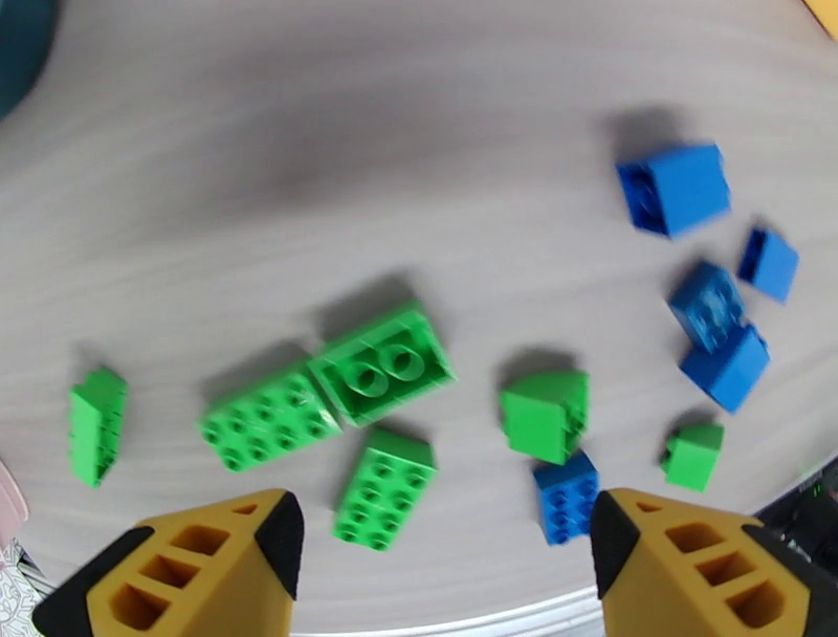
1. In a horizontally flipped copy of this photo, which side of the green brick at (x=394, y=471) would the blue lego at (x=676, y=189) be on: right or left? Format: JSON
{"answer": "left"}
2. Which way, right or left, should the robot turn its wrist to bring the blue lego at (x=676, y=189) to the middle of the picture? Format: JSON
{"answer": "right"}
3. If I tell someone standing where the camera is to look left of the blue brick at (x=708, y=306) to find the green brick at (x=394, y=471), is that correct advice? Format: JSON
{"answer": "yes"}
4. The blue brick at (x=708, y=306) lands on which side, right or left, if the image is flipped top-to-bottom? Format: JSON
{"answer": "right"}
